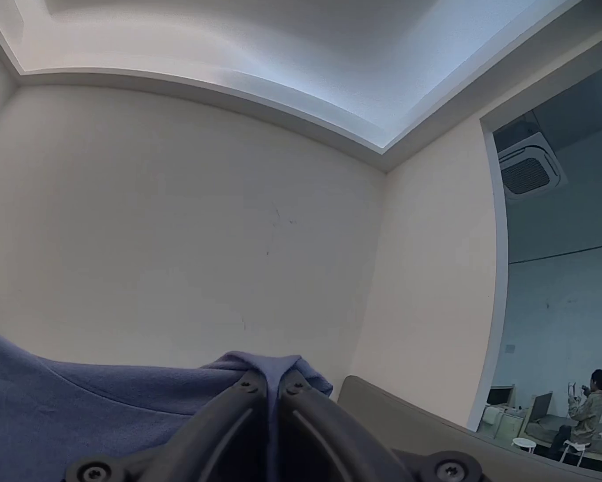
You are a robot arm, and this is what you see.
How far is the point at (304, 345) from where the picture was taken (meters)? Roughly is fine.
Approximately 1.3 meters.

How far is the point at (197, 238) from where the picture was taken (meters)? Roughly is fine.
Approximately 1.2 meters.

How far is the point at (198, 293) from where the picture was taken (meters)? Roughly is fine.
Approximately 1.2 meters.

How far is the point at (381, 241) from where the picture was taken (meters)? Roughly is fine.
Approximately 1.6 meters.

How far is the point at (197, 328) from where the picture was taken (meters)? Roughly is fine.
Approximately 1.1 meters.

